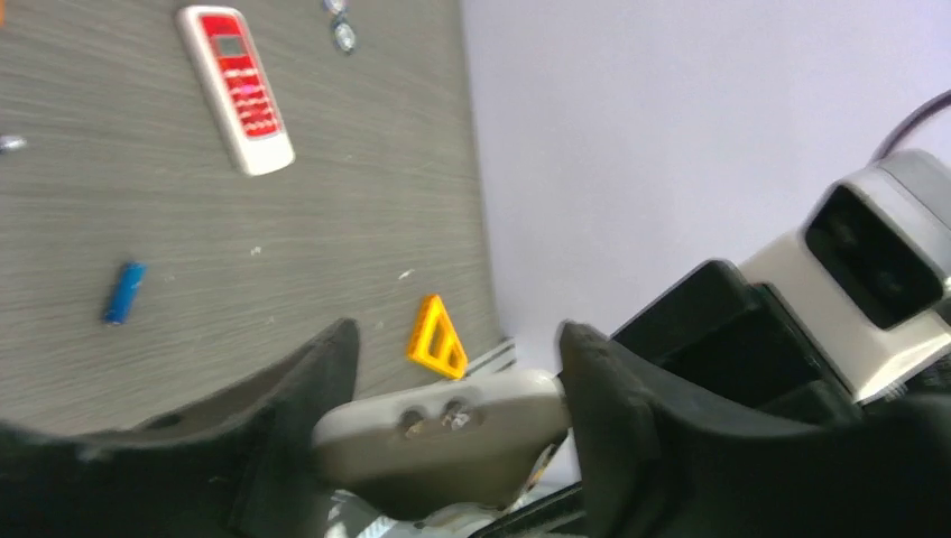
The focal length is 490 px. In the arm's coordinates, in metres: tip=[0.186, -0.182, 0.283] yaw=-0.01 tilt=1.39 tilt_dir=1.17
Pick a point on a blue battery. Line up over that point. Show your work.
Blue battery: at (134, 271)
Going straight down, the gripper lands at: (15, 361)
Offset right in the image ≈ 0.045 m
Offset up in the image ≈ 0.061 m
Image right, in the arm's axes = (cos(yaw), sin(yaw)) = (cos(-0.01), sin(-0.01)) = (1.000, -0.010)
Image up, in the arm's axes = (-sin(yaw), cos(yaw)) = (0.010, 1.000)
Move = offset right * image right + offset up * image up = 0.045 * (1.000, -0.010) + 0.061 * (0.010, 1.000) = (0.046, 0.061) m
Target = tip + move = (0.186, -0.182) + (0.046, 0.061) = (0.232, -0.121) m
Length of the move = sqrt(0.046^2 + 0.061^2) = 0.076 m
Lined up before moving (within 0.02 m)? 0.076 >= 0.02, so no
